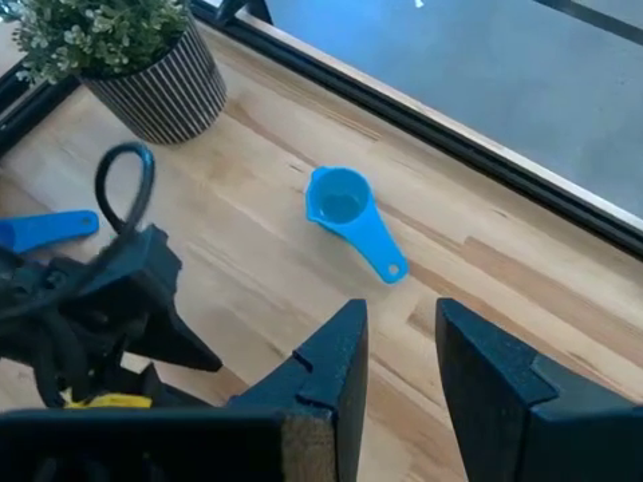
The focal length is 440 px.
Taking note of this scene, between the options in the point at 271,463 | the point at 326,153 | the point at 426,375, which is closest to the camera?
the point at 271,463

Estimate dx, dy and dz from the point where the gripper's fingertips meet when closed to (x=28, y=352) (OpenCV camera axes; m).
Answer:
(-0.188, 0.045, 0.155)

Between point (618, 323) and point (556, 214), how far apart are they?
0.123 m

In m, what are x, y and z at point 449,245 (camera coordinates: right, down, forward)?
(0.134, 0.005, 0.442)

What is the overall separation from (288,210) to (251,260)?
6.8 centimetres

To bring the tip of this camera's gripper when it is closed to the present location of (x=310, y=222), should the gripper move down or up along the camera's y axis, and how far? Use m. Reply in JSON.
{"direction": "up", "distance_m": 0.038}

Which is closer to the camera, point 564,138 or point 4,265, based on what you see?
point 4,265

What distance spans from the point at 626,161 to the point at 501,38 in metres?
0.665

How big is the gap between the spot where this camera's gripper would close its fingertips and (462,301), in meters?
0.337

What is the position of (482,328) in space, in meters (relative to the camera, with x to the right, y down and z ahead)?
(0.032, 0.017, 0.083)

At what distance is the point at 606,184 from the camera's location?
132.2 cm

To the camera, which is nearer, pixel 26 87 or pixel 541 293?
pixel 541 293

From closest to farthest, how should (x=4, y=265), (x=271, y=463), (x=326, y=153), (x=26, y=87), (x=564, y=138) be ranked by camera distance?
(x=271, y=463), (x=4, y=265), (x=326, y=153), (x=26, y=87), (x=564, y=138)

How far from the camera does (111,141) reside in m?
0.554

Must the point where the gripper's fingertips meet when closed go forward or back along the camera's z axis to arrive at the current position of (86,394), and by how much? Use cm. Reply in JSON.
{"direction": "forward", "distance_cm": 14.5}

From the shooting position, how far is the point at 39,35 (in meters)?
0.379

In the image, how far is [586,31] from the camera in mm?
1572

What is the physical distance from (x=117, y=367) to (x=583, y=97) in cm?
169.6

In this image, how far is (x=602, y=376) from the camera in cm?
37.5

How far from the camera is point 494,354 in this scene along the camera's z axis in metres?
0.072

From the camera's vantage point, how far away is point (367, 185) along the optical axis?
0.442 metres

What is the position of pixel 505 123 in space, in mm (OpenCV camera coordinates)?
(647, -412, 1462)

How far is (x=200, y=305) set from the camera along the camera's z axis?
46.0 centimetres

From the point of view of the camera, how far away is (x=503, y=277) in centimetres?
42.2

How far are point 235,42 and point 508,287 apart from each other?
1.520 ft

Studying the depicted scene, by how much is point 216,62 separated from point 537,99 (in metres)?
1.313

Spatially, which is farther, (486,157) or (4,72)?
(4,72)
